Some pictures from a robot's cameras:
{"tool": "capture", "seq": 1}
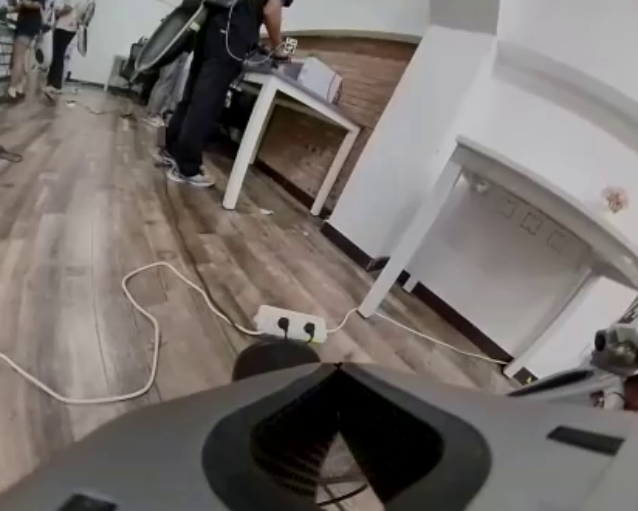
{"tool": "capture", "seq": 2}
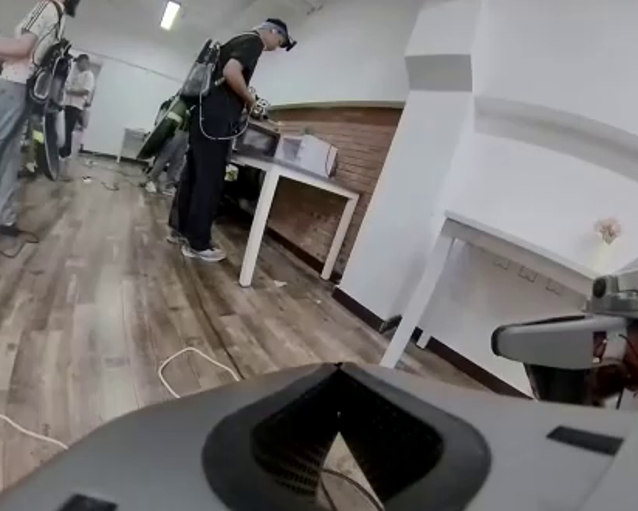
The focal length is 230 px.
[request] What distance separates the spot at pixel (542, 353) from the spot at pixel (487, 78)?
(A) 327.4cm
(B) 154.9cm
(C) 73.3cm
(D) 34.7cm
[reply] B
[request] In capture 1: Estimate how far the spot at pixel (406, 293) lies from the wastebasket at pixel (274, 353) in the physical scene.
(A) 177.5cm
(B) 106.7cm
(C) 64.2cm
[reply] B
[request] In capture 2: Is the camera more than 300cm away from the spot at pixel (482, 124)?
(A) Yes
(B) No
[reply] B
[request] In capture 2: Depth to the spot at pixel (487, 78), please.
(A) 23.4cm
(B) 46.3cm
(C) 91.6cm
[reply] C
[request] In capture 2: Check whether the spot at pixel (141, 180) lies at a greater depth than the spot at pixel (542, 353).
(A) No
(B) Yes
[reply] B
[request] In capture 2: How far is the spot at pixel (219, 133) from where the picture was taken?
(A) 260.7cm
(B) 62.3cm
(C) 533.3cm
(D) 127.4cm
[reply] D
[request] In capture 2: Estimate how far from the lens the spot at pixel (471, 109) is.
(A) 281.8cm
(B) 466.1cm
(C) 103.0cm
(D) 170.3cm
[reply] C
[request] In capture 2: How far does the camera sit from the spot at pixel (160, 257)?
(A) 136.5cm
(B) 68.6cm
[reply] A
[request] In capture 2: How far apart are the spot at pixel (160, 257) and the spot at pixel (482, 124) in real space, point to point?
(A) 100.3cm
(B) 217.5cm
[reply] B
